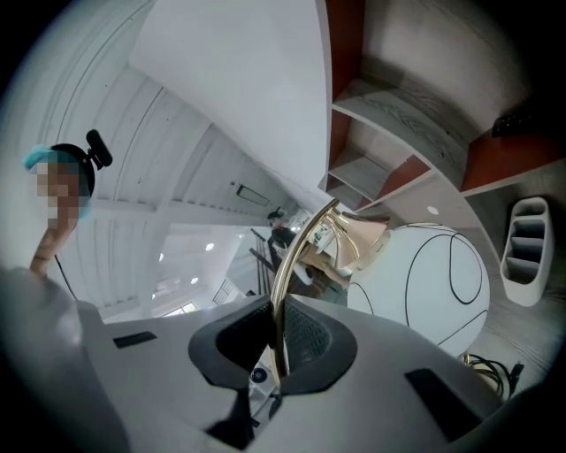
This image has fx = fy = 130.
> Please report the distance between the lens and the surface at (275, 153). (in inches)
approx. 48.2 in
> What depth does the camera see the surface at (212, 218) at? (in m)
approx. 2.299 m
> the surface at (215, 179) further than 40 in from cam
yep
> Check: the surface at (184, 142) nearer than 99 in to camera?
yep
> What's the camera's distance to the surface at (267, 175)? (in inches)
approx. 123.9 in
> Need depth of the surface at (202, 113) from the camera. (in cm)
approx. 110.1 cm
